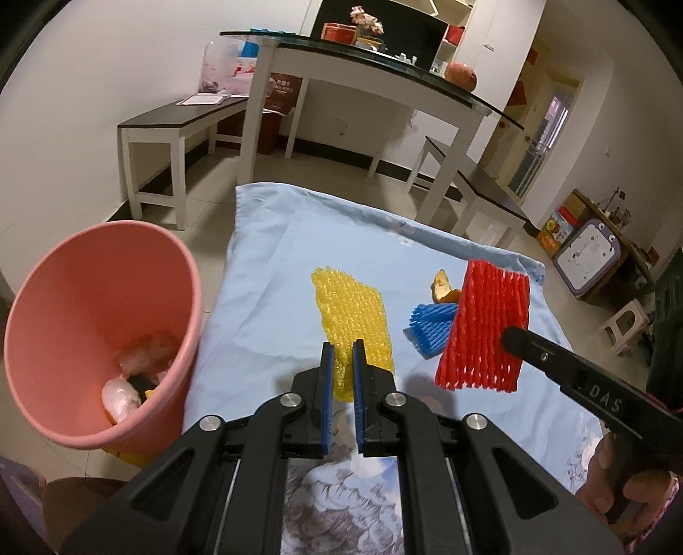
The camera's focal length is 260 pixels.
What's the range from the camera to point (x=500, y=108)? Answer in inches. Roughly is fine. About 55 in
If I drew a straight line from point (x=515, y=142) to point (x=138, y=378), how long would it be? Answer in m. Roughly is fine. About 3.81 m
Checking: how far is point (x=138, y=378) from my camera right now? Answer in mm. About 276 mm
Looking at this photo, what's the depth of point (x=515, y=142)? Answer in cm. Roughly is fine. About 246 cm
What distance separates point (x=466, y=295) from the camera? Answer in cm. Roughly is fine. About 17 cm
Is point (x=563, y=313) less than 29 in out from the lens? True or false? False
